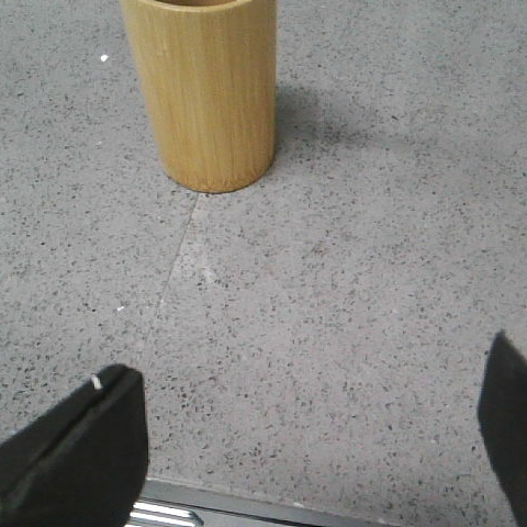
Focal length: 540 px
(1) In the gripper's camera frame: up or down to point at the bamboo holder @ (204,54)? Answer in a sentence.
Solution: It has to go up to point at the bamboo holder.
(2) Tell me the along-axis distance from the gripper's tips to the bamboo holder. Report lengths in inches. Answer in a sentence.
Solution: The bamboo holder is 7.4 inches ahead.
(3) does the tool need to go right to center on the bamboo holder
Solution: no
